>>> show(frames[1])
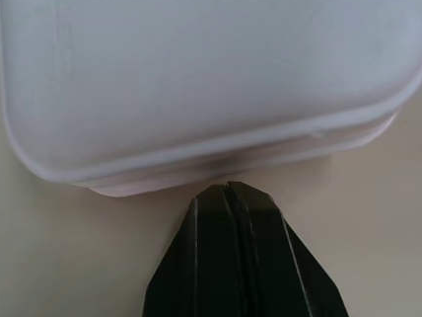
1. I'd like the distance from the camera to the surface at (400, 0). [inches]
Approx. 2.9 in
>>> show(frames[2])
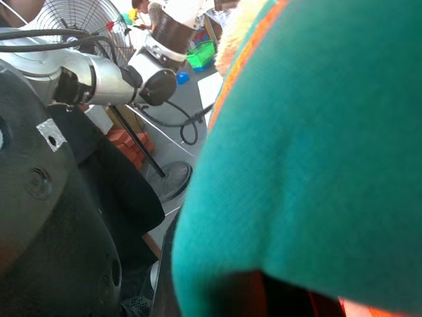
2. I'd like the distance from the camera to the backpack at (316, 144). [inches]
Approx. 2.1 in
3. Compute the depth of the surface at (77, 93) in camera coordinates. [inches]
Approx. 12.6 in
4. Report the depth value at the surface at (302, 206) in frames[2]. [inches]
Approx. 2.1 in
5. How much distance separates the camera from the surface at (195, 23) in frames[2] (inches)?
Approx. 14.5 in
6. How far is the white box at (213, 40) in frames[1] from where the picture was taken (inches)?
Approx. 2.7 in
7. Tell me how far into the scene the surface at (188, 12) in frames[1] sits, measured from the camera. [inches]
Approx. 2.8 in
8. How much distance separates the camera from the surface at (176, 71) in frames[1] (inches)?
Approx. 2.7 in
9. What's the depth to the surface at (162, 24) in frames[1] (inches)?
Approx. 2.8 in
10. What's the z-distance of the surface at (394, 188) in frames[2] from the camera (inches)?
Approx. 2.0 in
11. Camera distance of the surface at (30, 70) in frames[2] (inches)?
Approx. 10.3 in
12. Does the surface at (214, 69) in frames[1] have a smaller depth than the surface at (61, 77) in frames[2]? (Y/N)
Y
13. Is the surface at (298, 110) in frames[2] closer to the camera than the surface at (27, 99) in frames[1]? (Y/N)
Y
